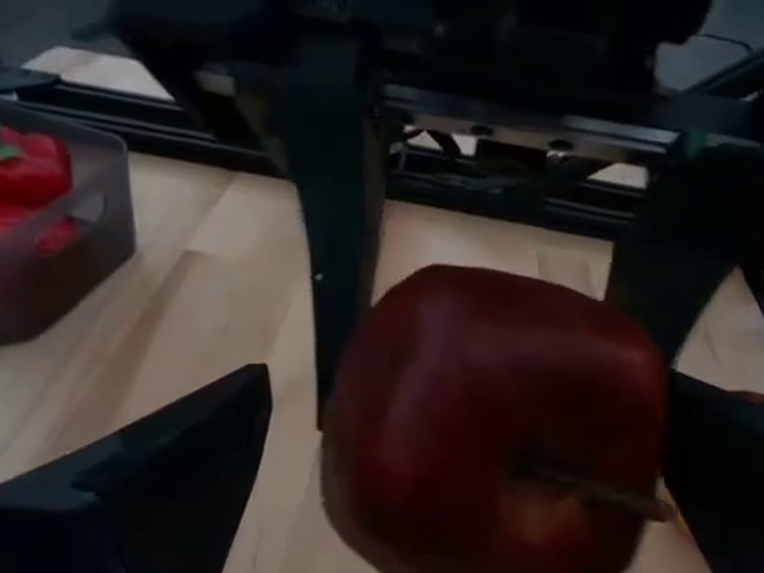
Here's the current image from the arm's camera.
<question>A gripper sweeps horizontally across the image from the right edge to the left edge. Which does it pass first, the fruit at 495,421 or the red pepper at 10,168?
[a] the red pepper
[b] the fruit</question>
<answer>b</answer>
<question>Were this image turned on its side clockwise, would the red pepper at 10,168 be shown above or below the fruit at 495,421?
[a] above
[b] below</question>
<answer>a</answer>
